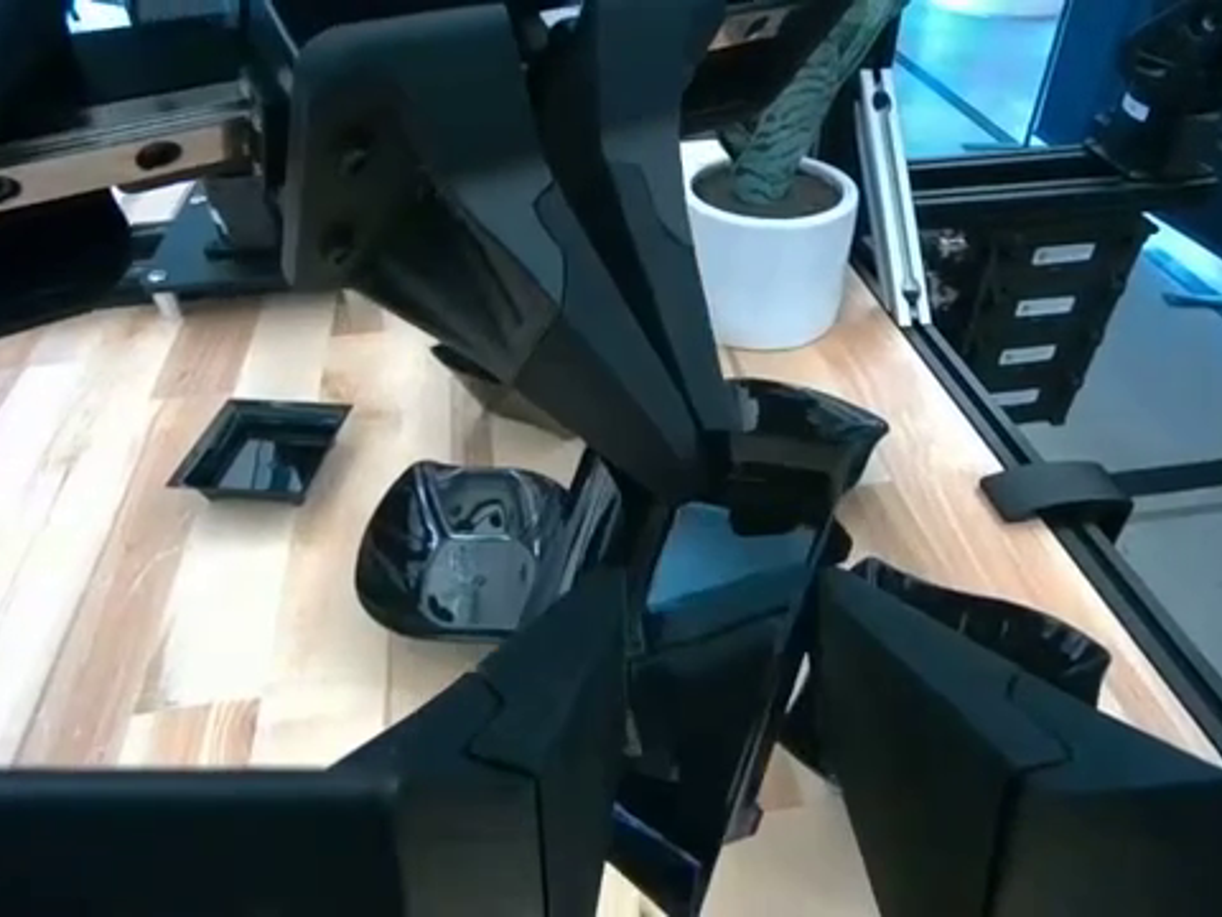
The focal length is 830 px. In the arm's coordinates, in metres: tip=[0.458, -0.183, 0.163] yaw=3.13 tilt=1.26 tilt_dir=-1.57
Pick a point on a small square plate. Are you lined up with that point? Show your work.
Small square plate: pixel (253, 459)
Where the gripper would land if lowered straight down: (723, 694)
Gap right in the picture ~ -0.197 m
Gap up in the picture ~ 0.224 m
Picture right, in the arm's axes = (cos(yaw), sin(yaw)) = (cos(3.13), sin(3.13)) = (-1.000, 0.012)
Picture up, in the arm's axes = (-sin(yaw), cos(yaw)) = (-0.012, -1.000)
Move = gap right * picture right + gap up * picture up = -0.197 * (-1.000, 0.012) + 0.224 * (-0.012, -1.000) = (0.194, -0.226) m
New position = tip + move = (0.458, -0.183) + (0.194, -0.226) = (0.652, -0.409) m
Distance to move = sqrt(0.194**2 + (-0.226)**2) = 0.298 m
Lined up (within 0.02 m)? 0.298 >= 0.02, so no
